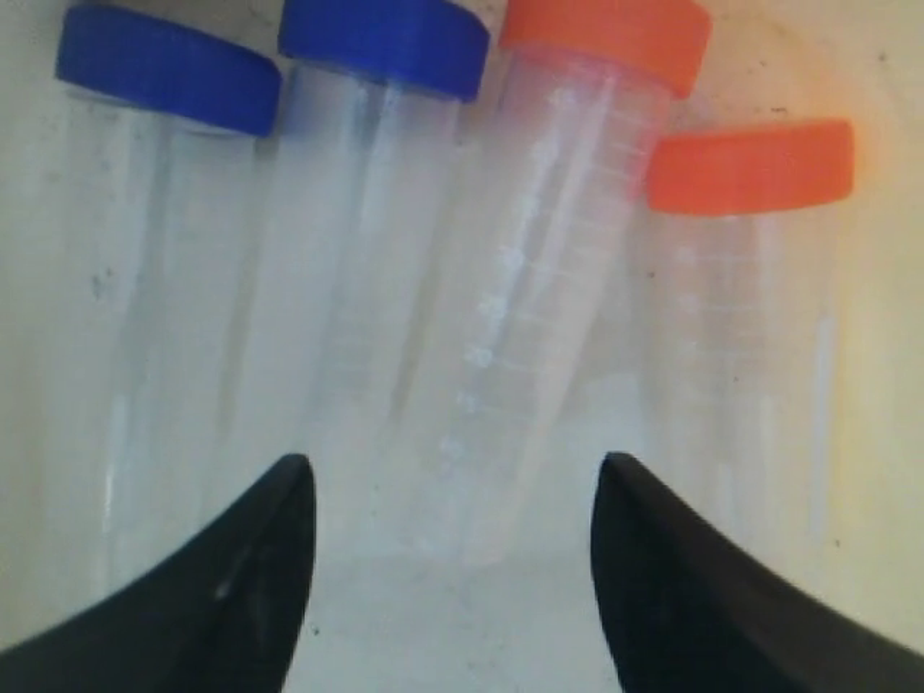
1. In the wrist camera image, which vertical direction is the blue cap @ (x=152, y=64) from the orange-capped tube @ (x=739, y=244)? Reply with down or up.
up
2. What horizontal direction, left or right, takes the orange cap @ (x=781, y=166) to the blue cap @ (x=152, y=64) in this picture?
left
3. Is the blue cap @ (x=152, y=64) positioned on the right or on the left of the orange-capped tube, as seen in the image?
left
